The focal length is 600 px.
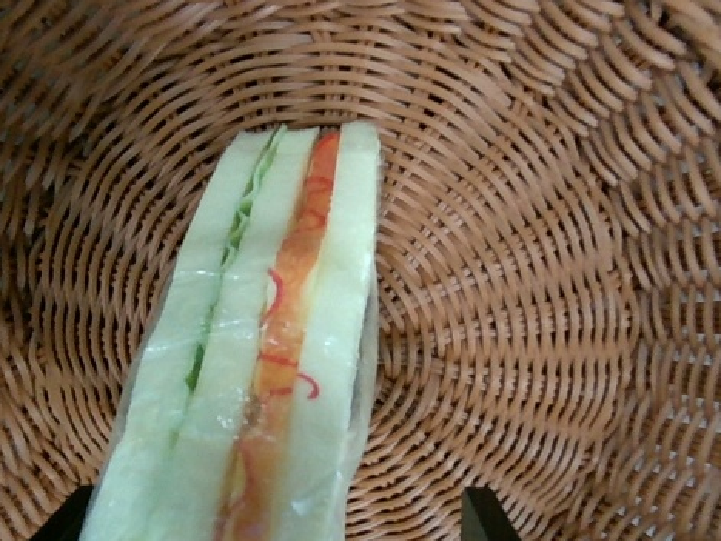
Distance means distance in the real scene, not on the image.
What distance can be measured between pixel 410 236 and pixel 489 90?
0.175 feet

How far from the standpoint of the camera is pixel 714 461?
0.185 metres

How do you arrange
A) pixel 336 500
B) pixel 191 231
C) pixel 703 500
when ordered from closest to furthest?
1. pixel 336 500
2. pixel 191 231
3. pixel 703 500

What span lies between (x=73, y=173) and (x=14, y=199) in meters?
0.021

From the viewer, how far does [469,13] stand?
7.41 inches

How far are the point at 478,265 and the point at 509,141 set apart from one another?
0.138ft

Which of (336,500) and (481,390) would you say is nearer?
(336,500)

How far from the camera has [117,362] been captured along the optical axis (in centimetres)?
21.4

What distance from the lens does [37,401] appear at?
0.218 metres

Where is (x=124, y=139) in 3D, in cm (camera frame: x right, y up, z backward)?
(-8.1, 4.5, -20.3)

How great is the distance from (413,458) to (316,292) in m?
0.099

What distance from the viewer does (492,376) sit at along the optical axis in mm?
208

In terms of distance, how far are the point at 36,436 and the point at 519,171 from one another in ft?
0.656

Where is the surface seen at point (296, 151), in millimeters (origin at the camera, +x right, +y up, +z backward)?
(-19, 35, -180)

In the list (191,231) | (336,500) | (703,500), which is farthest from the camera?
(703,500)

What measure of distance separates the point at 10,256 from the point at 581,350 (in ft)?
0.666

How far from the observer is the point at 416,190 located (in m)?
0.202

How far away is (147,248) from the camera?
20.8cm

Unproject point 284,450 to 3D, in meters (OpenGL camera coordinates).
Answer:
(-0.016, -0.038, -0.124)

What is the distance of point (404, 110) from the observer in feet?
0.651

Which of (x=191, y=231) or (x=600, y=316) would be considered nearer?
(x=191, y=231)

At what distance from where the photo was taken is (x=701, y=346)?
19.1 cm
